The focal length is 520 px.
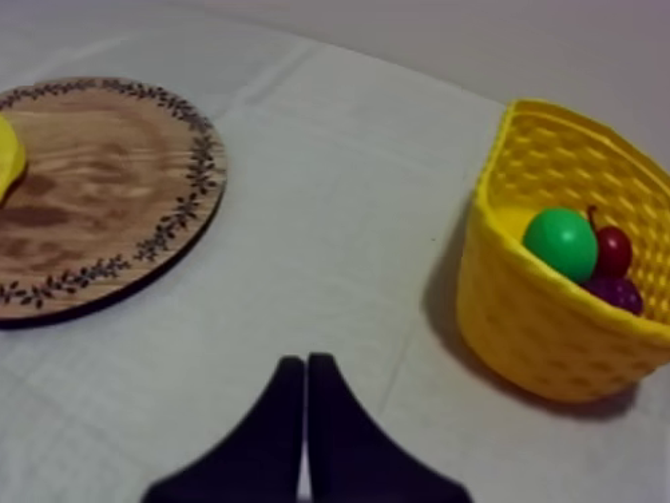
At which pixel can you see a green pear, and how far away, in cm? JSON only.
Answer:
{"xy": [562, 244], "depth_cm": 34.5}

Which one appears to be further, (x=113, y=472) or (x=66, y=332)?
(x=66, y=332)

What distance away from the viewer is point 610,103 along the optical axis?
554 mm

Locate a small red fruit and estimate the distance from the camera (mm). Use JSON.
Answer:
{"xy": [615, 249], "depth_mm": 383}

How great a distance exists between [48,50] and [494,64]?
0.531 metres

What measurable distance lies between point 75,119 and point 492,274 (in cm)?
37.9

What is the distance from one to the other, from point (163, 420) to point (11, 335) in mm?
113

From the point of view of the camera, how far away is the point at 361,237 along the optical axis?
38.7 cm

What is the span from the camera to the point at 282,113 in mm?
486

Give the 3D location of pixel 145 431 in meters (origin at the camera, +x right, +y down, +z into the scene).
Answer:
(-0.101, 0.096, 0.252)

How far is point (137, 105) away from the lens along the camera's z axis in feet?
1.464

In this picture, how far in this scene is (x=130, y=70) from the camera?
500mm

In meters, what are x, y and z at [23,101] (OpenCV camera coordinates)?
(-0.304, -0.148, 0.428)

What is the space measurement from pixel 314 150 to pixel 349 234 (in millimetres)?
105

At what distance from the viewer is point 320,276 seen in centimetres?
35.3

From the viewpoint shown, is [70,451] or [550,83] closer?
[70,451]

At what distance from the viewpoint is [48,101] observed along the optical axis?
434 mm

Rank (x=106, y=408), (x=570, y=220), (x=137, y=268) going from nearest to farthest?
(x=106, y=408), (x=137, y=268), (x=570, y=220)

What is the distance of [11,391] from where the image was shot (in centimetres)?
24.6
